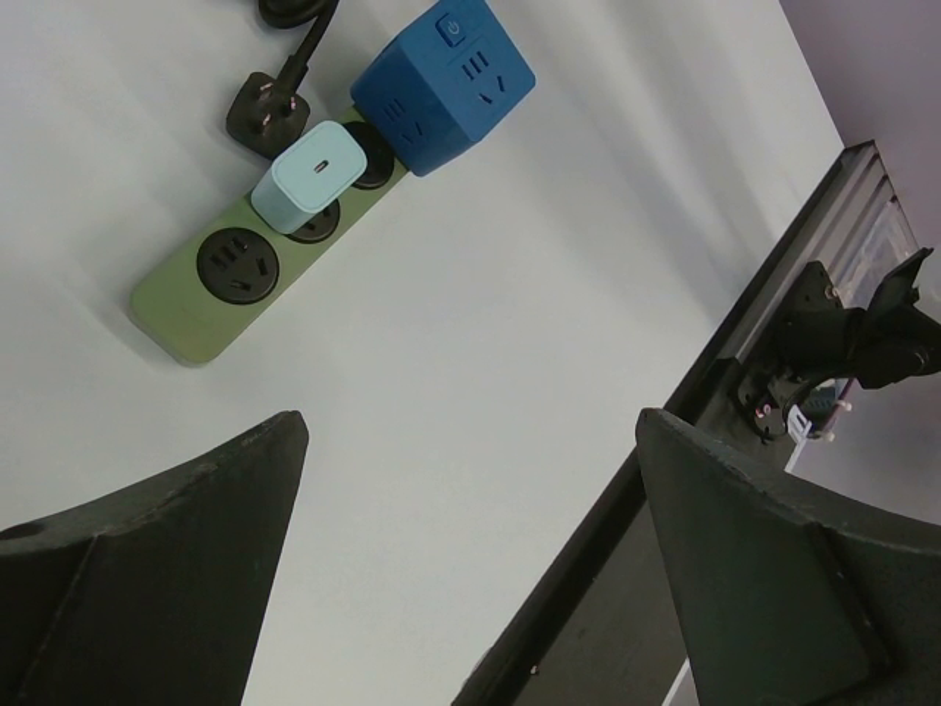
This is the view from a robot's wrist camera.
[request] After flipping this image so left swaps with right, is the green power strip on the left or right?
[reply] right
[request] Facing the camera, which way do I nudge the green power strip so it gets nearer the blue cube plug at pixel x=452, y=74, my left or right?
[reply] left
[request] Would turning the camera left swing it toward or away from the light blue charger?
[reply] toward
